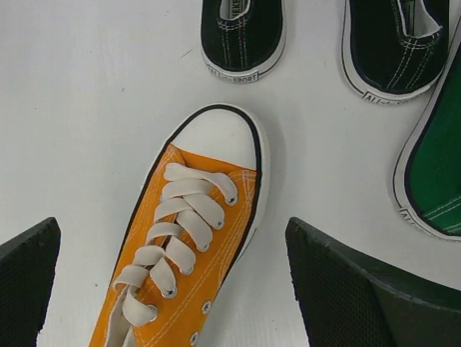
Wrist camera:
### Were this image turned on its side clockwise, would the black canvas sneaker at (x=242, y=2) be shown below or above the green shoe at (x=444, y=182)?
above

### Camera's view: is rightward or leftward the way to push the green shoe at (x=444, y=182) so it ends up touching the orange shoe at (x=201, y=204)?
leftward

### Do you agree or disagree: the gripper isn't to the right of the black canvas sneaker in the wrist camera image.
agree

### If the image is read out row by row starting from the top, is the orange shoe at (x=201, y=204) reached after the black canvas sneaker?
yes

